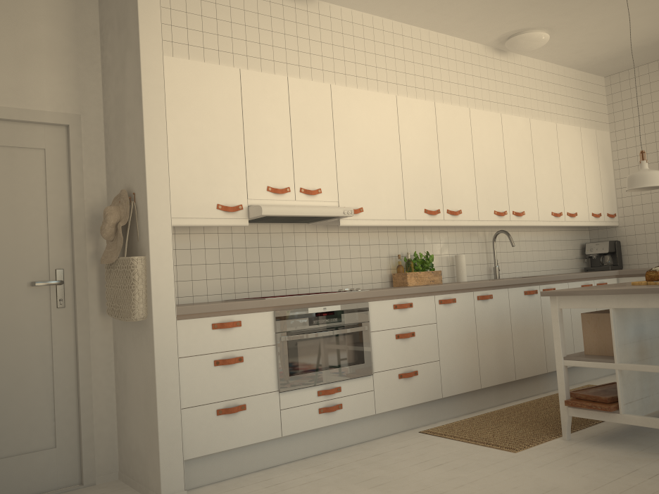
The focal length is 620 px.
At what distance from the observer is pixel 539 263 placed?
19.5ft

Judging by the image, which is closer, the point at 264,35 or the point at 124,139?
the point at 124,139

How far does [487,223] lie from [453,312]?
1014 millimetres

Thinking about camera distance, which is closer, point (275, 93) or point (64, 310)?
point (64, 310)

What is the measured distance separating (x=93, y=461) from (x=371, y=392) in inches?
64.1

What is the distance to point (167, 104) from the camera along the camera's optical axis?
11.4ft

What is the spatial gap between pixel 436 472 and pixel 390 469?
25cm

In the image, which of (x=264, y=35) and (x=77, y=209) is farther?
(x=264, y=35)

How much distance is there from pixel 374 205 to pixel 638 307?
70.1 inches

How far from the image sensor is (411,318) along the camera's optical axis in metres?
4.13

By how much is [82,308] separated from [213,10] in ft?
6.19

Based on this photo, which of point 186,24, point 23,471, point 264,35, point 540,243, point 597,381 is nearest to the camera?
point 23,471

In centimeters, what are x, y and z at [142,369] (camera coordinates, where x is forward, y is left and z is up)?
(315, 94, -62)

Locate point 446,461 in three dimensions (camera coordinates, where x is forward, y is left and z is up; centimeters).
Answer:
(336, -63, -115)

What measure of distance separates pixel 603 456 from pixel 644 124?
394 cm

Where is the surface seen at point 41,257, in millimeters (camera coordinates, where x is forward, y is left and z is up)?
(3357, 1543, -58)

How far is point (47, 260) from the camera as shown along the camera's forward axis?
11.1 ft

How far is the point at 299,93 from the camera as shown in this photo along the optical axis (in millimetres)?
4016

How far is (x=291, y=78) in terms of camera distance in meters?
3.99

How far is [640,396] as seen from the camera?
348 centimetres

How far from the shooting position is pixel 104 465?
343 cm

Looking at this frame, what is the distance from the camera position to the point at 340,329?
3.72 meters

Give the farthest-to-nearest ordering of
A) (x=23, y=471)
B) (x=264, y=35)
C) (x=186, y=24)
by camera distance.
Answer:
(x=264, y=35) > (x=186, y=24) > (x=23, y=471)
